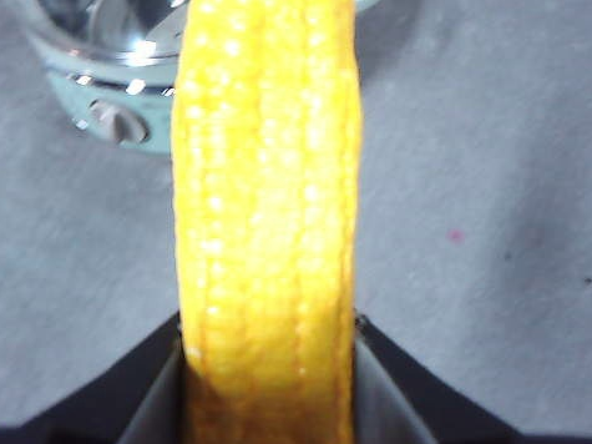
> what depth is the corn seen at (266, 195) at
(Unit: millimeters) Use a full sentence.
The estimated depth of the corn seen at (266, 195) from the camera is 96 millimeters.
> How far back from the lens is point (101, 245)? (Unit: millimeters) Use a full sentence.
Along the camera's viewing axis, point (101, 245) is 430 millimeters out.
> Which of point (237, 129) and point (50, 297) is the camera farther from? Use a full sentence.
Of point (237, 129) and point (50, 297), the more distant from the viewpoint is point (50, 297).
